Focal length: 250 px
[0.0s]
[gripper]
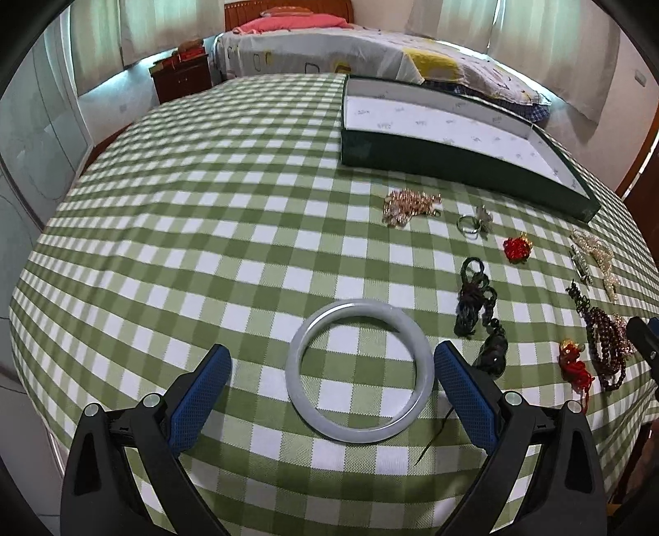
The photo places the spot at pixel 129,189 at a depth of 19 cm.
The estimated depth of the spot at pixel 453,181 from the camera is 20 cm.
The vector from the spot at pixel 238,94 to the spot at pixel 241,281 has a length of 37 cm.
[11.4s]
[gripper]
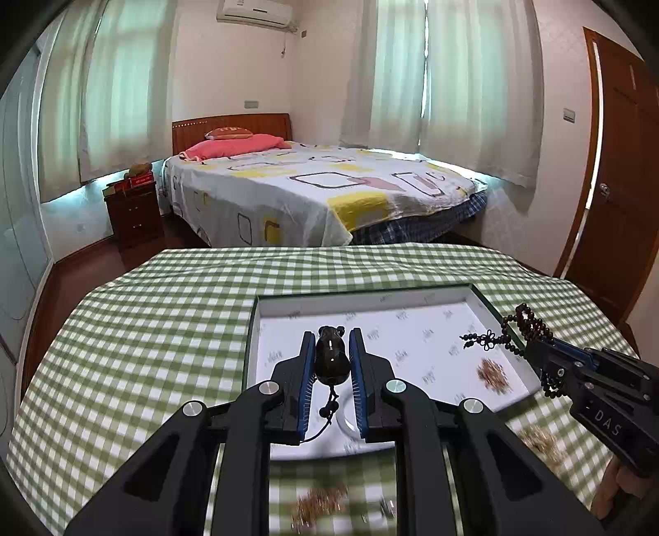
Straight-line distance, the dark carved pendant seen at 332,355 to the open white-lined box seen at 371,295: 24 cm.
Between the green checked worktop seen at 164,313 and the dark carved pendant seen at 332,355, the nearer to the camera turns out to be the dark carved pendant.
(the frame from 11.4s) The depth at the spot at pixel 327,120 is 218 cm.
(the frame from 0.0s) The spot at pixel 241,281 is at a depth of 14 cm.
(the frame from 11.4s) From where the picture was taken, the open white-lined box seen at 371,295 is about 34 cm away.
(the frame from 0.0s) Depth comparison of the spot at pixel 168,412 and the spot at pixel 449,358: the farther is the spot at pixel 449,358.
